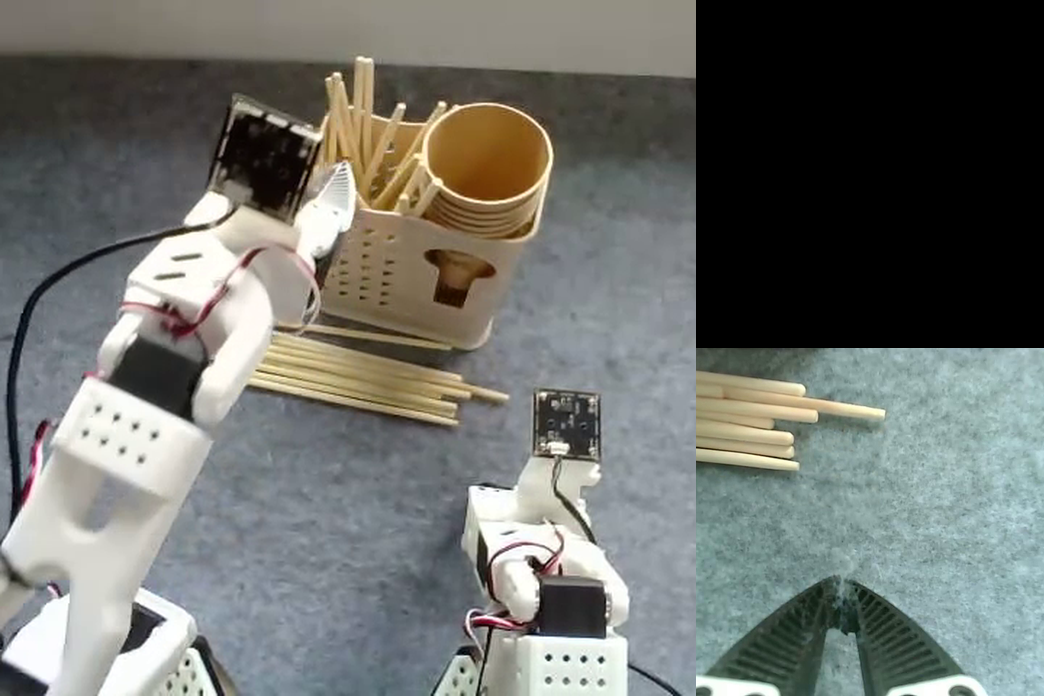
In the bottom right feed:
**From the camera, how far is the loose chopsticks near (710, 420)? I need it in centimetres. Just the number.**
14.7

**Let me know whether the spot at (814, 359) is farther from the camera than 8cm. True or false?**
True

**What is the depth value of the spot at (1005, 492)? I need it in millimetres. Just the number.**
142

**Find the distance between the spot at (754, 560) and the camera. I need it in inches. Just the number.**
5.5

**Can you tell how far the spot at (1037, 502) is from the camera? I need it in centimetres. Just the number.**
14.1

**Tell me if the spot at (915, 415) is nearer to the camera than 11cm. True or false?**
False

